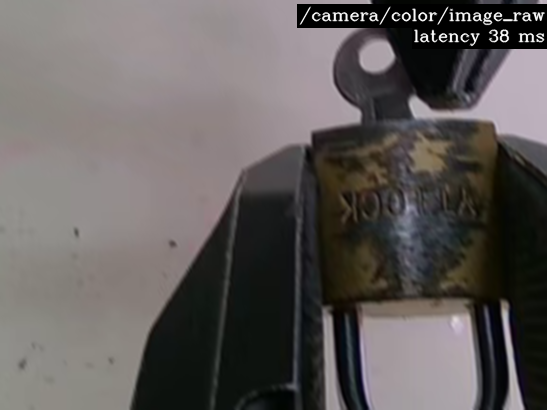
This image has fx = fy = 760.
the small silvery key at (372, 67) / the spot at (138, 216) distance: 0.082 metres
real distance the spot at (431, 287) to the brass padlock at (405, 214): 0.009 metres
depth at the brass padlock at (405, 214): 0.089 metres
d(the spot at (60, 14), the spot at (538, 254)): 0.126 metres
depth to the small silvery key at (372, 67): 0.107 metres
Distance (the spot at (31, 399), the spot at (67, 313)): 0.018 metres
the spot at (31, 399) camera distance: 0.151 metres
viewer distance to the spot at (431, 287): 0.087 metres
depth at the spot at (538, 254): 0.078 metres
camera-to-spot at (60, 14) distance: 0.167 metres
